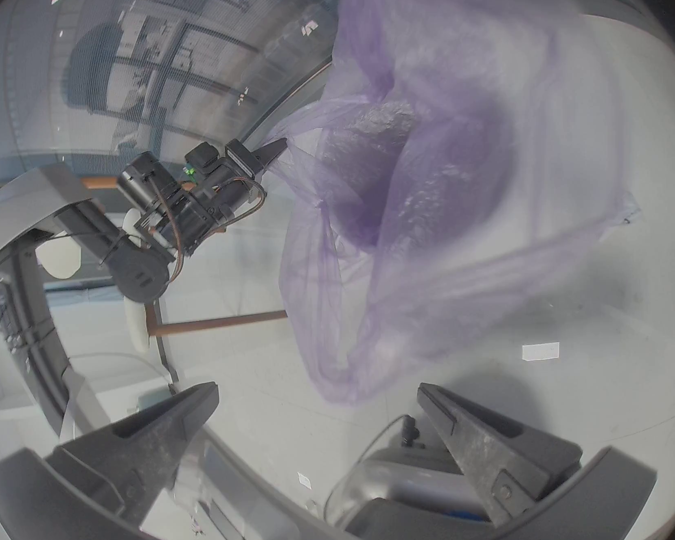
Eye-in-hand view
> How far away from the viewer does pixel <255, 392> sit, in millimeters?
763 mm
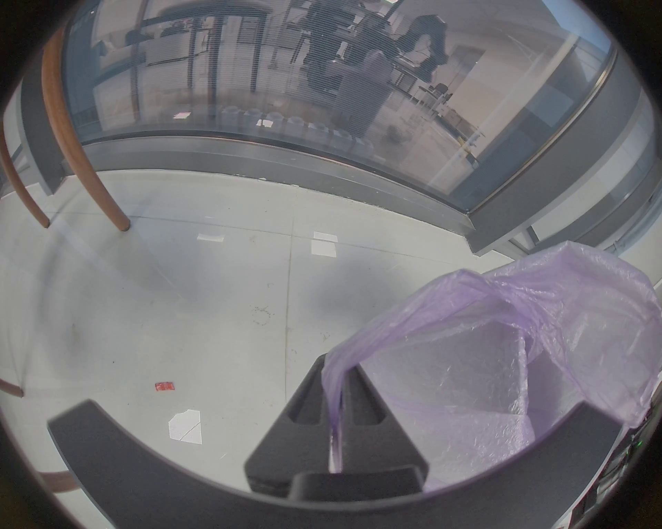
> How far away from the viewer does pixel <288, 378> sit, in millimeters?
225 mm
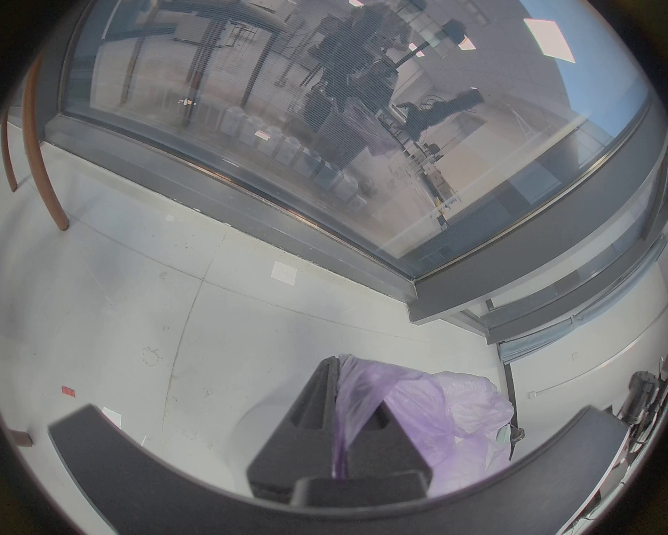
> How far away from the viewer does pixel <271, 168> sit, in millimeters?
357 mm
